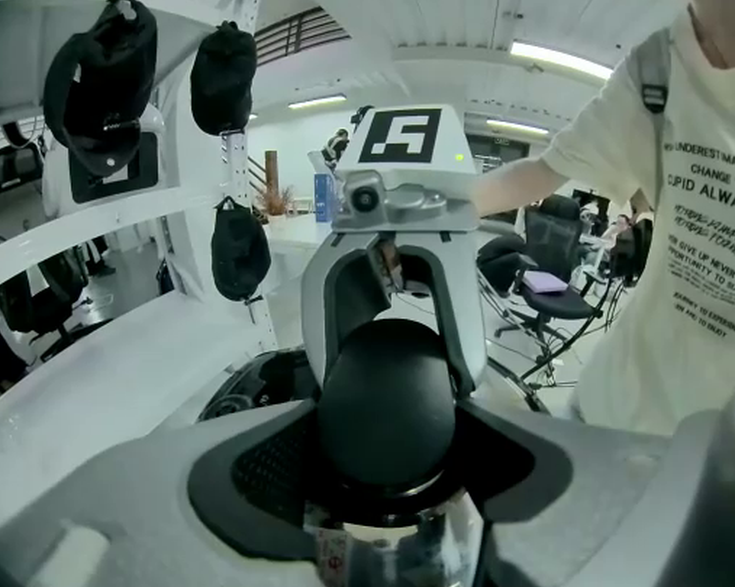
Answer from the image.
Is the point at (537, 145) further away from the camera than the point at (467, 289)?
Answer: yes
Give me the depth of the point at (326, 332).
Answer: Its depth is about 0.121 m.
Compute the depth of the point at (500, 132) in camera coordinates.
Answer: Maybe 3.897 m.
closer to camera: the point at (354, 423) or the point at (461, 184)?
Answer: The point at (354, 423) is in front.
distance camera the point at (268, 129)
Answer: The depth is 3.873 m.
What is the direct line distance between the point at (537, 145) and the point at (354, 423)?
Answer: Roughly 6.796 m.
